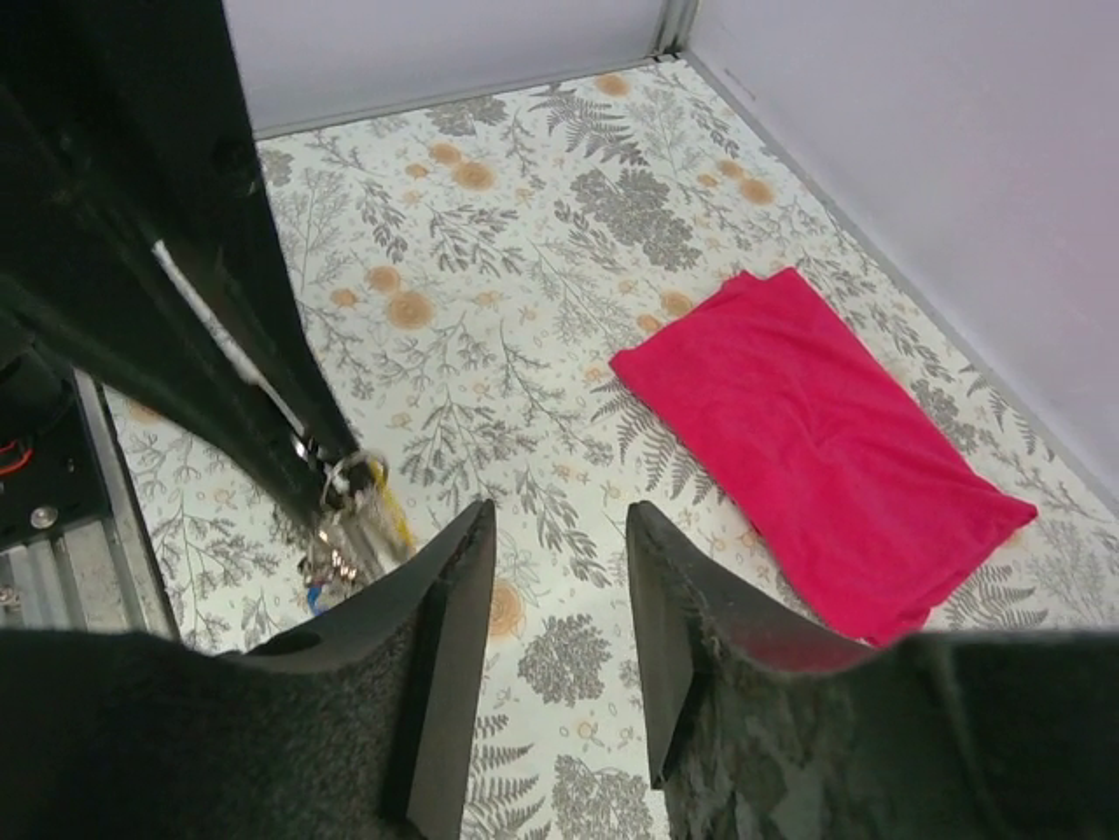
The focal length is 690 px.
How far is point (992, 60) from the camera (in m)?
0.579
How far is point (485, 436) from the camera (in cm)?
52.8
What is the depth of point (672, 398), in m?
0.558
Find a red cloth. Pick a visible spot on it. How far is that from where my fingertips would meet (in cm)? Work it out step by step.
Where the fingertips would meet: at (562, 513), depth: about 14.9 cm
Red cloth: at (876, 520), depth: about 53.1 cm
Ahead = object depth - fingertip depth = 53.1 - 14.9 = 38.2 cm
Right of the fingertips: about 24.3 cm
Down from the fingertips: about 5.4 cm
Distance = sqrt(ahead^2 + right^2 + down^2) = sqrt(38.2^2 + 24.3^2 + 5.4^2) = 45.6 cm
